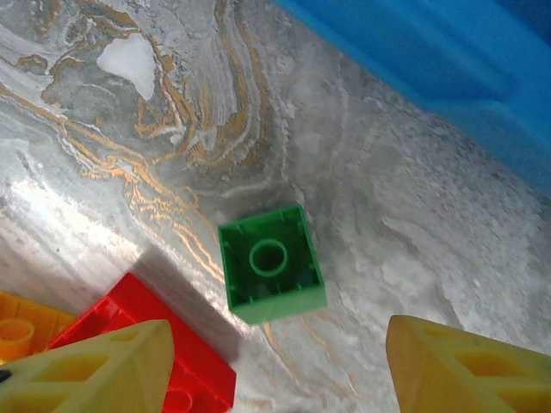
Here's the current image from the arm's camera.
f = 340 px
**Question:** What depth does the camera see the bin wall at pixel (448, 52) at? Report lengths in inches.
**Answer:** approx. 3 in

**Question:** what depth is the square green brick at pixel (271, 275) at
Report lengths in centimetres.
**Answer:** approx. 12 cm

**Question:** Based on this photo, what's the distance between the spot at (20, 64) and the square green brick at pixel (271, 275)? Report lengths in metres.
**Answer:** approx. 0.11 m

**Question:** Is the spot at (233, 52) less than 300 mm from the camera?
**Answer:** yes

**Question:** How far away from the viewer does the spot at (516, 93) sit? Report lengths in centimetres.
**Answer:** approx. 7 cm

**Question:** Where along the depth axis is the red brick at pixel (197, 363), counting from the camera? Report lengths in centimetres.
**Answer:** approx. 13 cm

